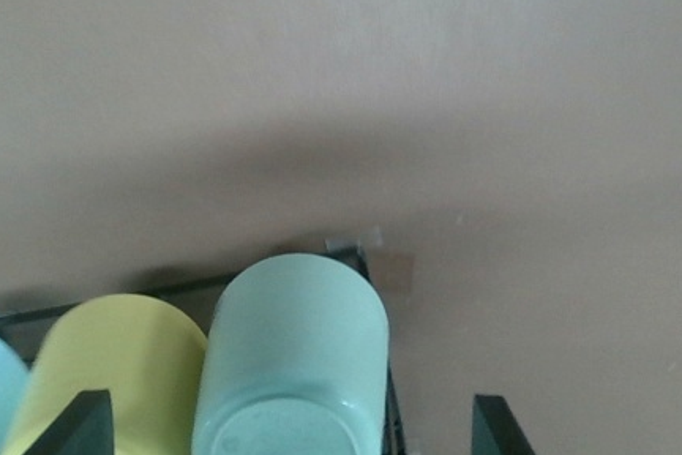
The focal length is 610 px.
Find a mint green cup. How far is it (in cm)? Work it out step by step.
Pixel: (294, 376)
Endpoints: (200, 387), (384, 403)
Size in pixels = sqrt((384 - 200)**2 + (403 - 387)**2) = 185 px
Physical size ~ 6.2 cm
Depth = focal length * physical size / size in pixels = 610 * 6.2 / 185 = 20.4 cm
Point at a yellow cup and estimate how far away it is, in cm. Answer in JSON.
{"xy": [136, 348], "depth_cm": 23.4}
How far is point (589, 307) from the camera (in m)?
0.342
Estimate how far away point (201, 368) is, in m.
0.245
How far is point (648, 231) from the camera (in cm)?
33.3
